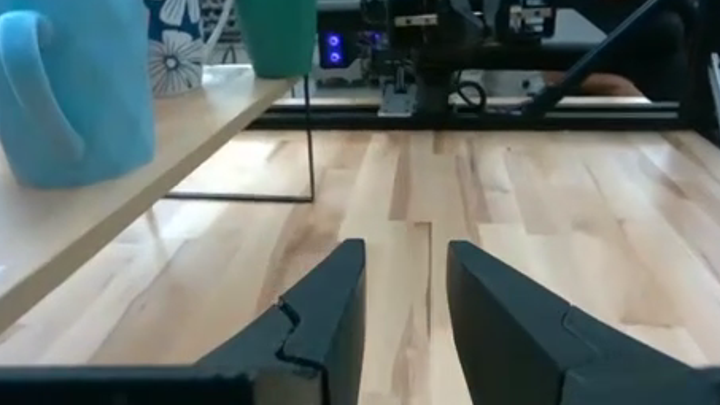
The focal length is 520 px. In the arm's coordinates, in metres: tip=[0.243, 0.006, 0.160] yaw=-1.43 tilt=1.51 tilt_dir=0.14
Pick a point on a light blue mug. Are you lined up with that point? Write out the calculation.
Light blue mug: at (46, 30)
Where the gripper would land, going straight down: below the picture
Error right in the picture ≈ -0.141 m
Error up in the picture ≈ 0.126 m
Picture right, in the arm's axes = (cos(yaw), sin(yaw)) = (cos(-1.43), sin(-1.43)) = (0.140, -0.990)
Picture up, in the arm's axes = (-sin(yaw), cos(yaw)) = (0.990, 0.140)
Move = error right · picture right + error up · picture up = -0.141 · (0.140, -0.990) + 0.126 · (0.990, 0.140) = (0.105, 0.157) m
Target = tip + move = (0.243, 0.006) + (0.105, 0.157) = (0.348, 0.163) m
Distance to move = √(0.105² + 0.157²) = 0.189 m
Lined up (within 0.02 m)? 0.189 ≥ 0.02, so no
